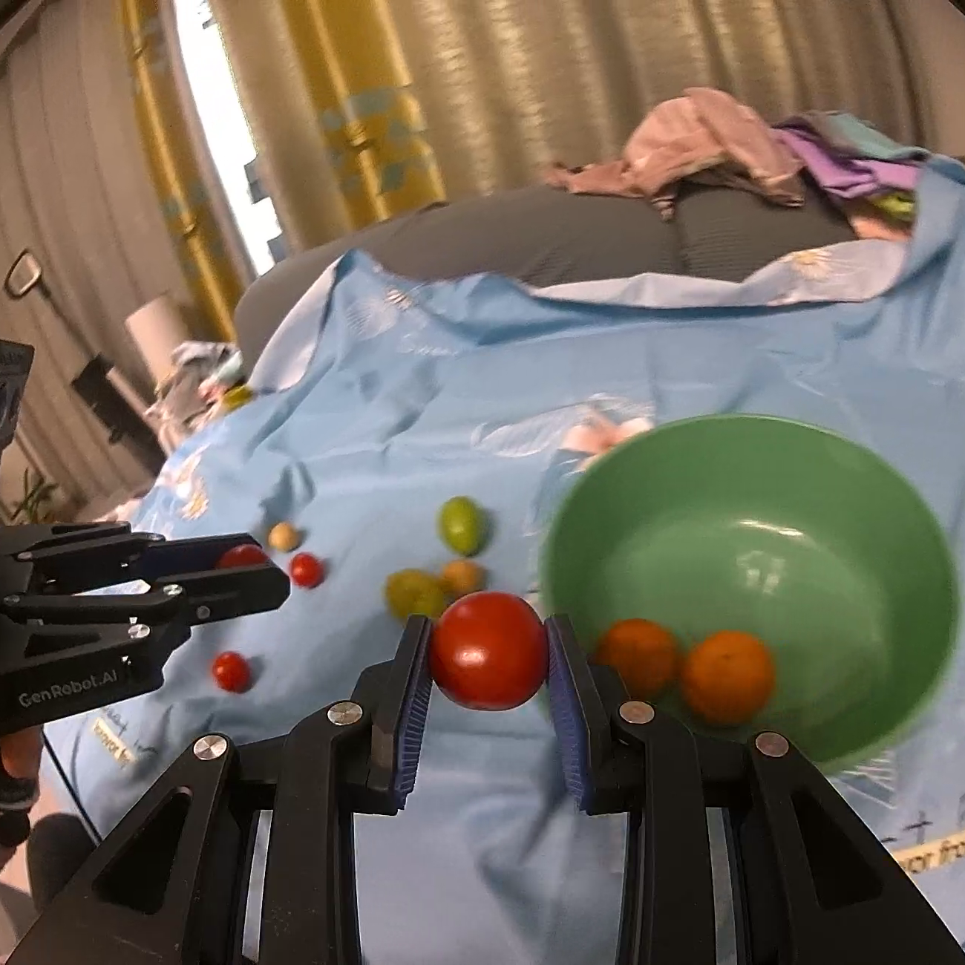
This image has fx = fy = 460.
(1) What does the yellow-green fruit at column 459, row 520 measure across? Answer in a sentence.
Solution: Width-wise, the yellow-green fruit at column 459, row 520 comes in at 4.0cm.
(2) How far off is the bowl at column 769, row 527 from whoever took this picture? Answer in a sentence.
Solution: From the viewpoint of this photo, the bowl at column 769, row 527 is 24.9cm away.
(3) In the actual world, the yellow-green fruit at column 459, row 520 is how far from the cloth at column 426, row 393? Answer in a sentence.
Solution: The vector from the yellow-green fruit at column 459, row 520 to the cloth at column 426, row 393 has a length of 24.7cm.
